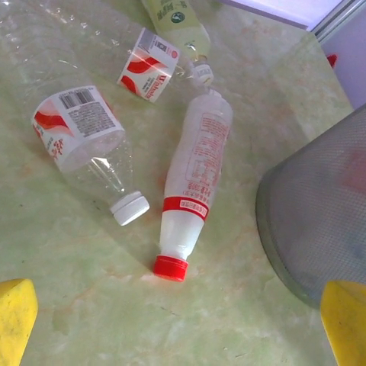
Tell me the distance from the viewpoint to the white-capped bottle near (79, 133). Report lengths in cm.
Approximately 23.9 centimeters.
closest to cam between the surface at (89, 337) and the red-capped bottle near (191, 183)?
The surface at (89, 337).
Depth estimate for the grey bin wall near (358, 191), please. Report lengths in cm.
Approximately 27.9 centimeters.
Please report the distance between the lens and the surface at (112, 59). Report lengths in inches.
Approximately 12.4 inches.
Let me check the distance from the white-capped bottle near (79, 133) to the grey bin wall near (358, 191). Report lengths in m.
Approximately 0.252 meters.
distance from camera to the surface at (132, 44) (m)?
Approximately 0.311 meters.
